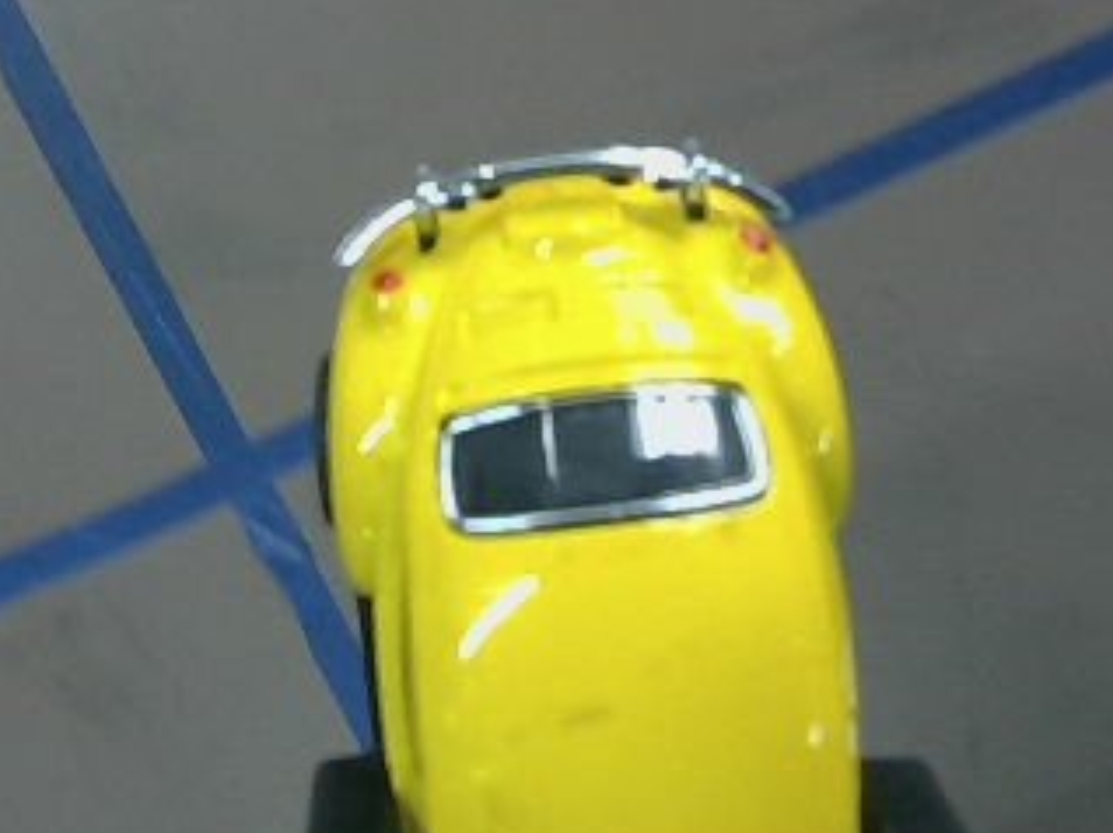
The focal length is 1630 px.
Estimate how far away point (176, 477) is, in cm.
34.1
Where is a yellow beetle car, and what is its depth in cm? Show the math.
Position in the image: (586, 460)
Edge pixels: (372, 635), (844, 619)
Size in the image = √((844 − 372)² + (635 − 619)²) = 472 px
Actual size ≈ 4.1 cm
Distance = focal length × actual size ÷ size in the image = 1630 × 4.1 ÷ 472 = 14.2 cm
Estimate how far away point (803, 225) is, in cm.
33.8
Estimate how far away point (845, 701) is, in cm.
13.8
